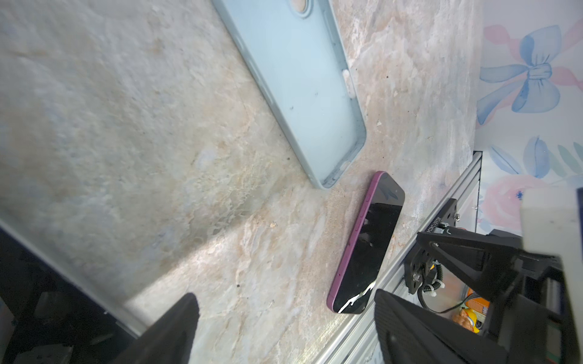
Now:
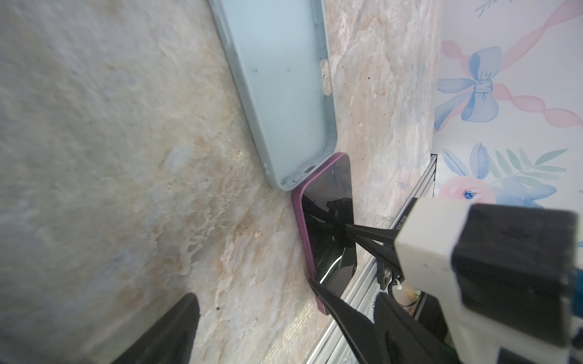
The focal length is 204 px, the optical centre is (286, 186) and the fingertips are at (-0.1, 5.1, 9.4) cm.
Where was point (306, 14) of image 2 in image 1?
[324, 35]
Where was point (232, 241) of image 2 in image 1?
[250, 229]
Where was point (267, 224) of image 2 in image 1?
[281, 217]
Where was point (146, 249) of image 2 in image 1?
[181, 230]
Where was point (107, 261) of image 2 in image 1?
[154, 236]
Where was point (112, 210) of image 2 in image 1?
[157, 198]
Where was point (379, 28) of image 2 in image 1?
[398, 27]
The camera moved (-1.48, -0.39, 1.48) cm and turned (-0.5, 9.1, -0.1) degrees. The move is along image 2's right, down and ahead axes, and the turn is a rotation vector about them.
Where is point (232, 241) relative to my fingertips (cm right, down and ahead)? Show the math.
Match in image 1: (250, 229)
Lens distortion: small
Without the rotation = (250, 229) rotated by (0.5, -9.1, 0.1) degrees = (215, 229)
Disparity in x = 215 - 232 = -17 px
Pixels from centre = 215 - 286 = -71 px
Depth = (focal length * move right - pixels from centre * move ahead) / disparity = (204 * (-1.48) - (-71) * 1.48) / (-17) = (-301.92 - (-105.08)) / (-17) = -196.84 / (-17) = 11.6 cm
Right of the camera = (x - centre x) * depth / focal length = (232 - 286) * 11.6 / 204 = -3.1 cm
Down from the camera = (y - centre y) * depth / focal length = (241 - 186) * 11.6 / 204 = 3.1 cm
From the fingertips = (right, down, depth) - fingertips = (-3.1, 3.1, 11.6) - (-0.1, 5.1, 9.4) = (-3.0, -2.0, 2.2) cm
Between the fingers? no
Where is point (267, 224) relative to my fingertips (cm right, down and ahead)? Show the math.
Match in image 1: (281, 217)
Lens distortion: small
Without the rotation = (281, 217) rotated by (0.5, -9.1, 0.1) degrees = (248, 216)
Disparity in x = 248 - 267 = -19 px
Pixels from centre = 248 - 286 = -38 px
Depth = (focal length * move right - pixels from centre * move ahead) / disparity = (204 * (-1.48) - (-38) * 1.48) / (-19) = (-301.92 - (-56.24)) / (-19) = -245.68 / (-19) = 12.9 cm
Right of the camera = (x - centre x) * depth / focal length = (267 - 286) * 12.9 / 204 = -1.2 cm
Down from the camera = (y - centre y) * depth / focal length = (224 - 186) * 12.9 / 204 = 2.4 cm
From the fingertips = (right, down, depth) - fingertips = (-1.2, 2.4, 12.9) - (-0.1, 5.1, 9.4) = (-1.1, -2.7, 3.5) cm
Between the fingers? no
